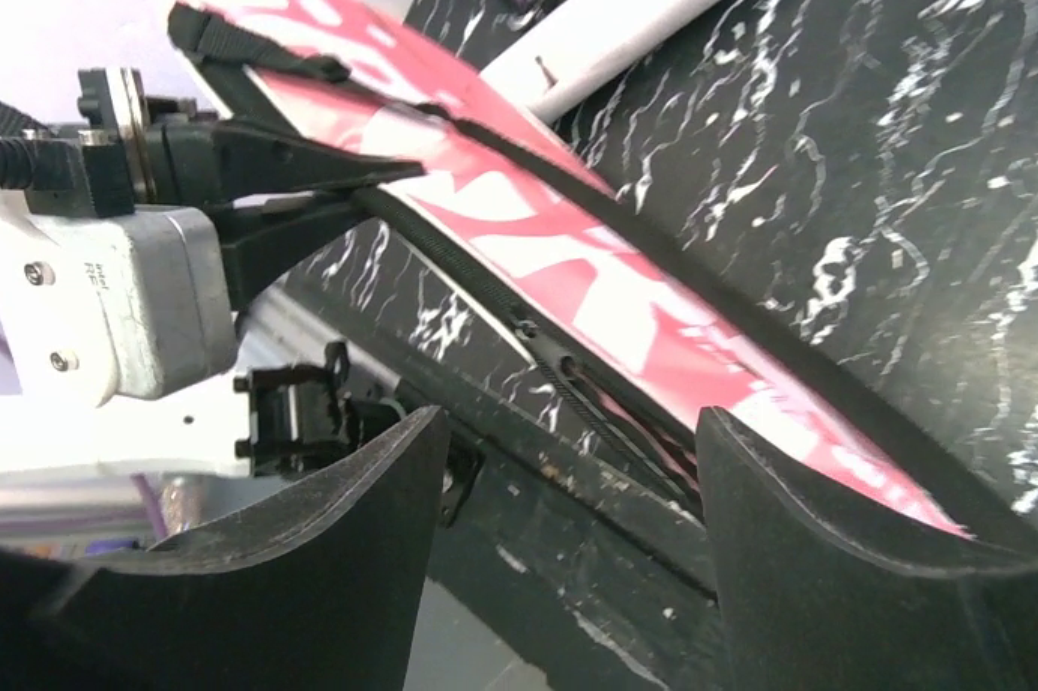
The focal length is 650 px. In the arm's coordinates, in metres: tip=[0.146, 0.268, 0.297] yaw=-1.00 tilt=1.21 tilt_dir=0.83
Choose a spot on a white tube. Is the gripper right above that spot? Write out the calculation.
White tube: pixel (631, 8)
Spot straight below the gripper: (844, 479)
Offset right in the image: about -0.095 m
Offset up in the image: about 0.324 m
Image right, in the arm's axes = (cos(yaw), sin(yaw)) = (cos(-1.00), sin(-1.00)) = (0.540, -0.841)
Image up, in the arm's axes = (-sin(yaw), cos(yaw)) = (0.841, 0.540)
Move = offset right * image right + offset up * image up = -0.095 * (0.540, -0.841) + 0.324 * (0.841, 0.540) = (0.221, 0.255) m
Goal = tip + move = (0.146, 0.268) + (0.221, 0.255) = (0.367, 0.523) m
Length of the move = sqrt(0.221^2 + 0.255^2) = 0.337 m
Lined up (within 0.02 m)? 0.337 >= 0.02, so no
